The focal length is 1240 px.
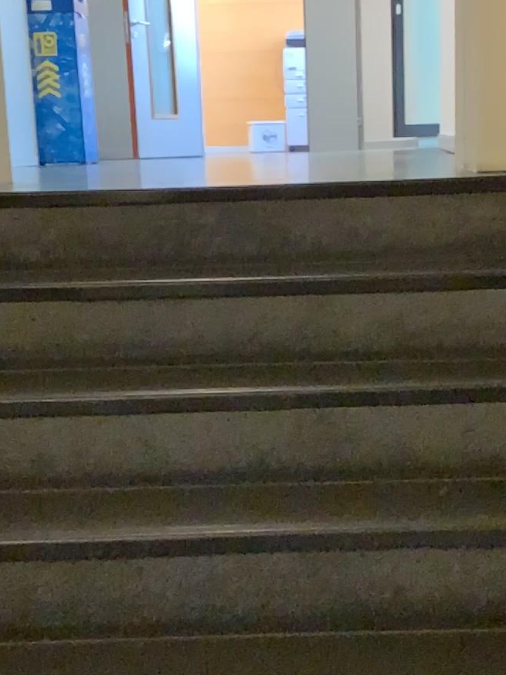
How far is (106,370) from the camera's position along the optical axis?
7.80ft

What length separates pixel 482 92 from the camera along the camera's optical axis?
2901mm

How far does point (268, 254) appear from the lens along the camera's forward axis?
2.57m

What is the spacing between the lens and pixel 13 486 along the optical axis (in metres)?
2.13

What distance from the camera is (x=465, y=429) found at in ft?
7.01

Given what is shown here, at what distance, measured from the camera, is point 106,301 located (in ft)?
8.10

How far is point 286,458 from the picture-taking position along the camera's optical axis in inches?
85.0

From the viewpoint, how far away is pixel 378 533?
6.29 feet

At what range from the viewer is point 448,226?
8.51 ft

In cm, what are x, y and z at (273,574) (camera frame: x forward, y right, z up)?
(190, 3, -36)
